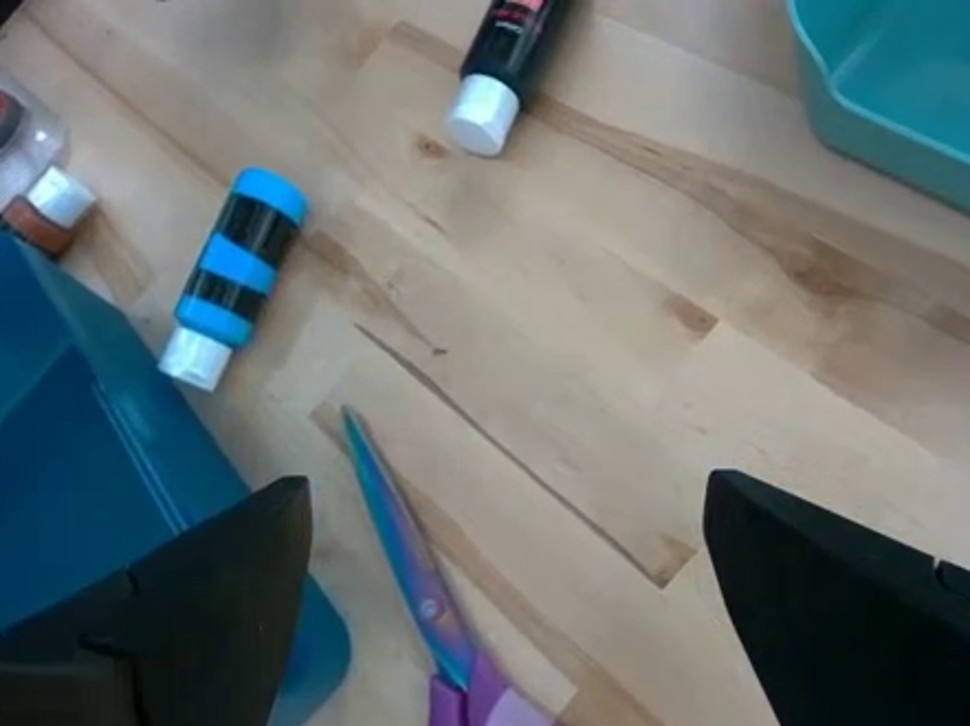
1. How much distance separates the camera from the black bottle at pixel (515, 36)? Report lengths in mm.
293 mm
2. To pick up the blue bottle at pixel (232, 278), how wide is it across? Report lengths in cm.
3.2 cm
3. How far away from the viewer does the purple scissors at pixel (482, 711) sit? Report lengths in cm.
23.8 cm
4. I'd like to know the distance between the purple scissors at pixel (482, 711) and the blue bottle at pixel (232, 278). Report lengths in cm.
20.3 cm
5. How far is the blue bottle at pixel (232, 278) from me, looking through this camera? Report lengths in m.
0.312 m
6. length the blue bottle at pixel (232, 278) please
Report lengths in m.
0.100 m
